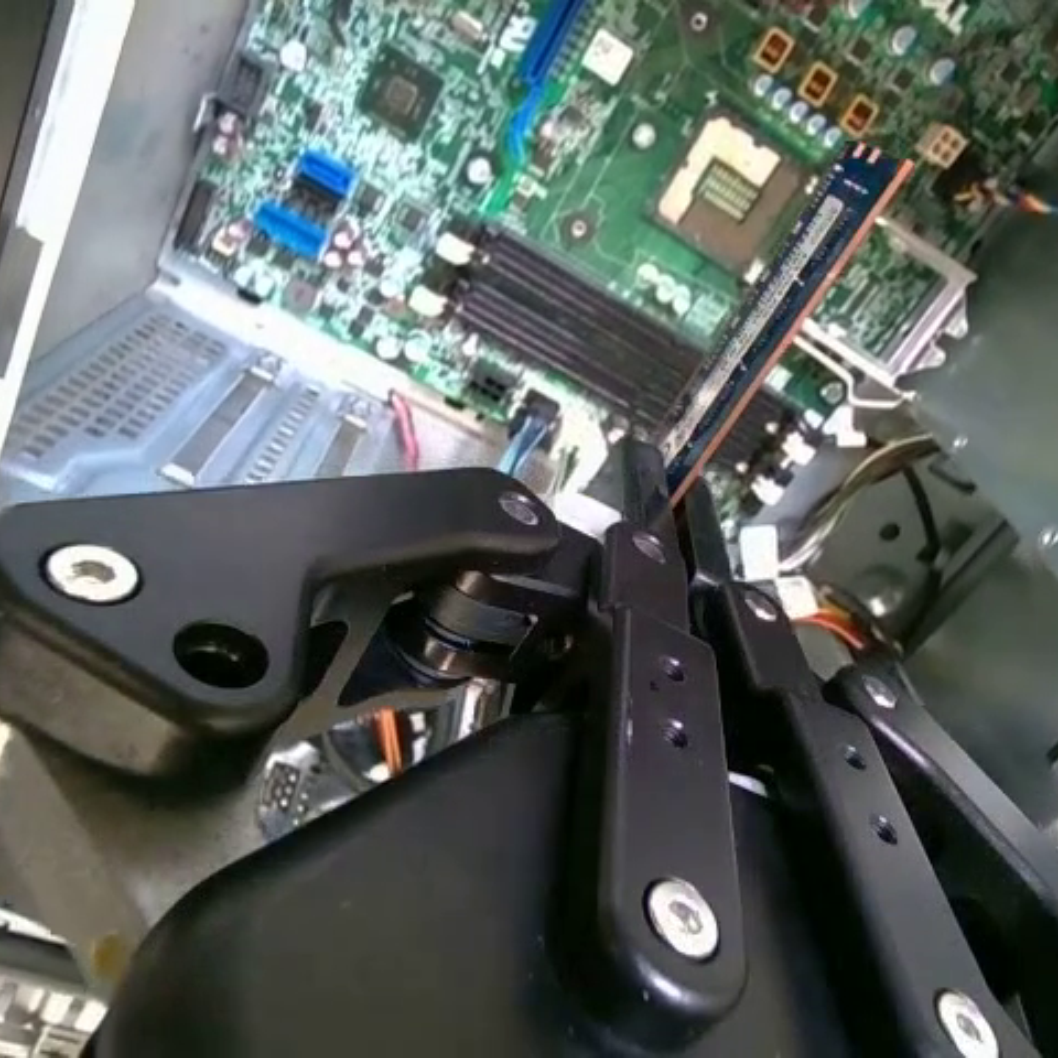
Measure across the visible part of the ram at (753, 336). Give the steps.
Physical size: about 5.8 cm
Edges: (666, 461), (881, 154)
Size in the image = sqrt((881 - 666)^2 + (461 - 154)^2) = 375 px
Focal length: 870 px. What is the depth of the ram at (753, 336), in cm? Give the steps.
Depth = focal length * physical size / size in the image = 870 * 5.8 / 375 = 13.5 cm
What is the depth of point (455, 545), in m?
0.097
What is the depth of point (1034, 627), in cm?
35.7
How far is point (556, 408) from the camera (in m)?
0.330
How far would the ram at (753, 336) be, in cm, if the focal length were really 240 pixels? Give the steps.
Depth = focal length * physical size / size in the image = 240 * 5.8 / 375 = 3.7 cm
